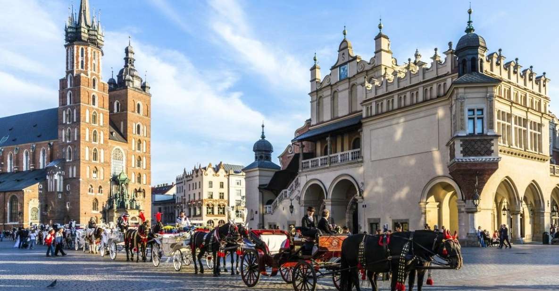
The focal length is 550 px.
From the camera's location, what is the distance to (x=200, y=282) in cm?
1605

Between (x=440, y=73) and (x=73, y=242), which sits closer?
(x=440, y=73)

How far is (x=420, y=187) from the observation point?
1289 inches

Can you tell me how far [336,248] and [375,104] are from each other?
24233 mm

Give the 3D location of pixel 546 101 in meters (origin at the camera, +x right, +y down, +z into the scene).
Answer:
(17.66, -2.92, 36.44)

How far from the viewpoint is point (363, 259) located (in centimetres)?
1204

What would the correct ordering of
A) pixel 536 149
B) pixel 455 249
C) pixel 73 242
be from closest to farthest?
pixel 455 249, pixel 536 149, pixel 73 242

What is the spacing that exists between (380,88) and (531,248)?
13.5 metres

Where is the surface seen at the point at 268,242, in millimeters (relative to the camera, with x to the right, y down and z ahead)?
(-313, 2668, 15211)

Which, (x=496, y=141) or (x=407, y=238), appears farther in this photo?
(x=496, y=141)

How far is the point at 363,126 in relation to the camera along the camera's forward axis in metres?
37.9

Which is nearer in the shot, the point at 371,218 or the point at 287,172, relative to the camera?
the point at 371,218

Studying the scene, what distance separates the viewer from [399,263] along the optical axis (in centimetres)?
1120

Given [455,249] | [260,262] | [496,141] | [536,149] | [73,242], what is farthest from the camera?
[73,242]

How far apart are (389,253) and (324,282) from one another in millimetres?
5298

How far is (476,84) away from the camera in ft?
96.1

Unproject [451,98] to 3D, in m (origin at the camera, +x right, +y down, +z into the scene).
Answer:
(9.63, -2.63, 30.77)

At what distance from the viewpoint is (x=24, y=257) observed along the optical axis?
2981cm

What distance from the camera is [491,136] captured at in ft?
95.3

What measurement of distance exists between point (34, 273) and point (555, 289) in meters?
16.6

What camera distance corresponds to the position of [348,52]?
41969 mm

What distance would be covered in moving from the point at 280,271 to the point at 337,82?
29083 millimetres

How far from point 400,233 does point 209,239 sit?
321 inches
